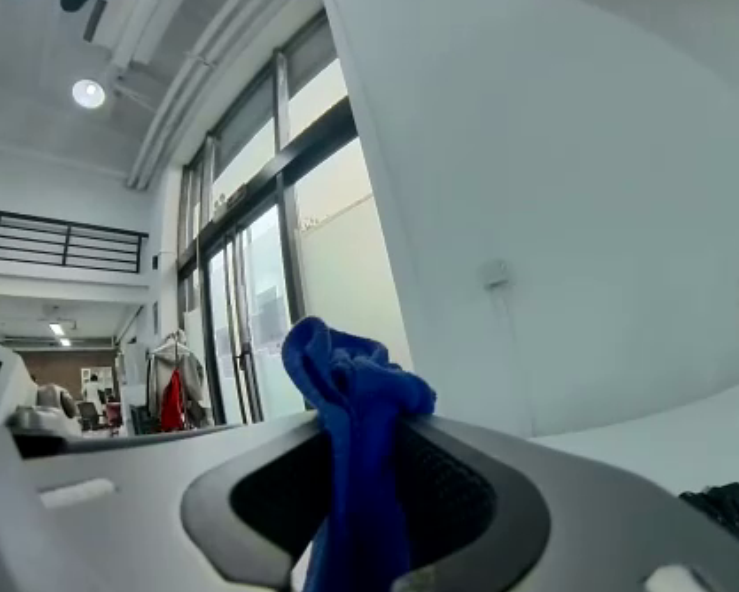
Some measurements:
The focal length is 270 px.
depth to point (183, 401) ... 220.4 centimeters
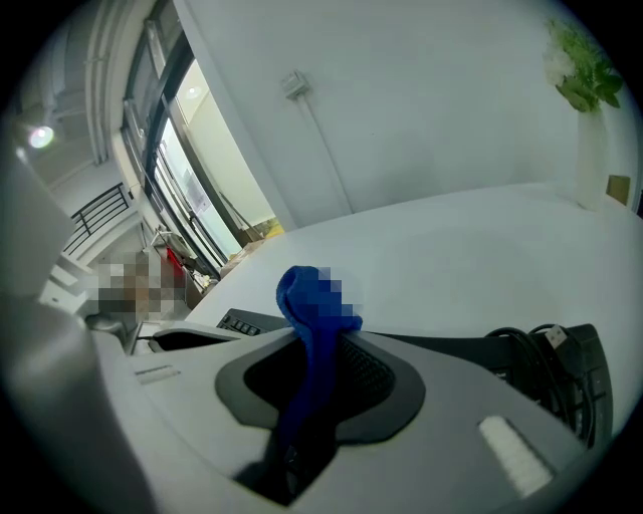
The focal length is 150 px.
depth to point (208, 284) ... 226.3 centimeters
